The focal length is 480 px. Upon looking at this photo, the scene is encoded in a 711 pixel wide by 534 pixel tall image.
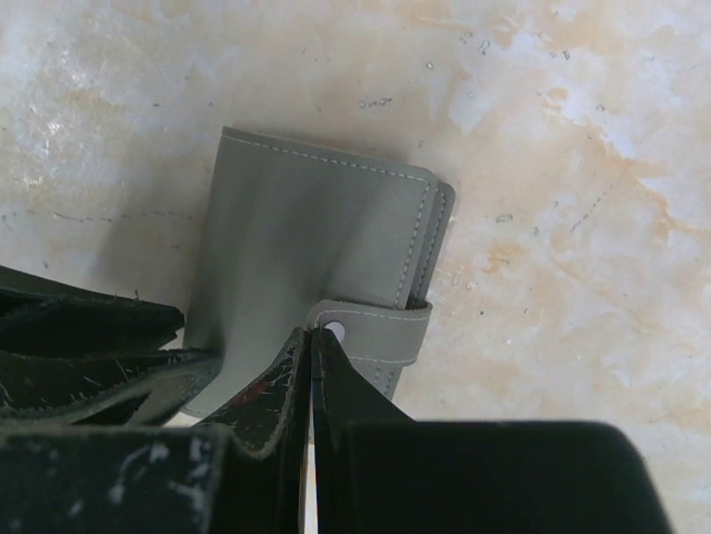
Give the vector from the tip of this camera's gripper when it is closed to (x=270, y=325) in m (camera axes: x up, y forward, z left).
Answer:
(0.001, 0.017, 0.017)

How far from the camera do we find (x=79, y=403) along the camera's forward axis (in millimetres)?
94

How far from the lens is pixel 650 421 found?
203 mm

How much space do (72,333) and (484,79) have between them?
15.4cm

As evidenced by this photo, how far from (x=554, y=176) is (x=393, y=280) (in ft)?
0.24

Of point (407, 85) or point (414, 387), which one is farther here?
point (414, 387)

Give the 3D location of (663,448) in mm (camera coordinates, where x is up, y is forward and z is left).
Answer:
(-76, 207, -129)

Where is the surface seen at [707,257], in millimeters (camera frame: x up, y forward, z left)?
(4, 188, -133)

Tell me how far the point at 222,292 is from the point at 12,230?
80 mm

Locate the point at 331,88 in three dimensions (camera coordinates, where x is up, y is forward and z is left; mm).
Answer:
(60, 163, 8)

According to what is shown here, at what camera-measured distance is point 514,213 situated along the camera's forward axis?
17.8cm

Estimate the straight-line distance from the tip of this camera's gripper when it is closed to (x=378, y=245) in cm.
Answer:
3.5

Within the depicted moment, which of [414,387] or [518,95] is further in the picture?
[414,387]

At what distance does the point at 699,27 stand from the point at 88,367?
21.5 centimetres

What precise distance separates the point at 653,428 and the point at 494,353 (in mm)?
78

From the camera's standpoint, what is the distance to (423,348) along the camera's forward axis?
188 mm

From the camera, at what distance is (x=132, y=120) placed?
0.16 m

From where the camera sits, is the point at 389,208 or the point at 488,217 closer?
the point at 389,208

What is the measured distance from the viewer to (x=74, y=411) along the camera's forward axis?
9.1cm

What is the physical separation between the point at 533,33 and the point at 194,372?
0.16m

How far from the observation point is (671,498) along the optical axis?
8.39 inches

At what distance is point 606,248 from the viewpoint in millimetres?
184

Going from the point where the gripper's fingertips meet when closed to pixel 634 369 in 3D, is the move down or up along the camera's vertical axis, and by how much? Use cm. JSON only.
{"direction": "down", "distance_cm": 2.0}

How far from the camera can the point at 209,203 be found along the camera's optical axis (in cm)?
16.4

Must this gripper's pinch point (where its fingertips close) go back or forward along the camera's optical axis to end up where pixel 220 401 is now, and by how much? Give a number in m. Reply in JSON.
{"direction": "forward", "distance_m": 0.025}
